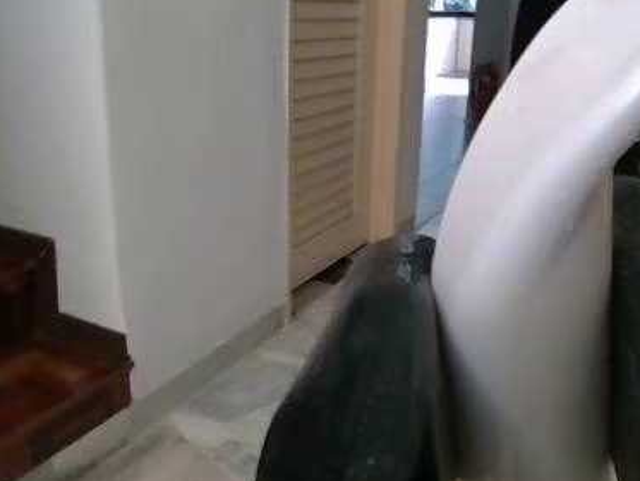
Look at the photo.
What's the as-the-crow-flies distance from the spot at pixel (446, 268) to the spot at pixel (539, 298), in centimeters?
1.0 cm
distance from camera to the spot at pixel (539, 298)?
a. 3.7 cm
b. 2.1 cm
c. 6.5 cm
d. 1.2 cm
c. 6.5 cm
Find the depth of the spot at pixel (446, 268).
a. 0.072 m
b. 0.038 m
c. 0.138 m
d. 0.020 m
a. 0.072 m
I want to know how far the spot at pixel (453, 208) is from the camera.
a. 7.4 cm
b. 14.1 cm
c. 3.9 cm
a. 7.4 cm
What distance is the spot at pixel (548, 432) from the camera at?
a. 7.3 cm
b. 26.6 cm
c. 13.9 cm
a. 7.3 cm
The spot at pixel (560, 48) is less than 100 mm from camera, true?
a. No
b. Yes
b. Yes
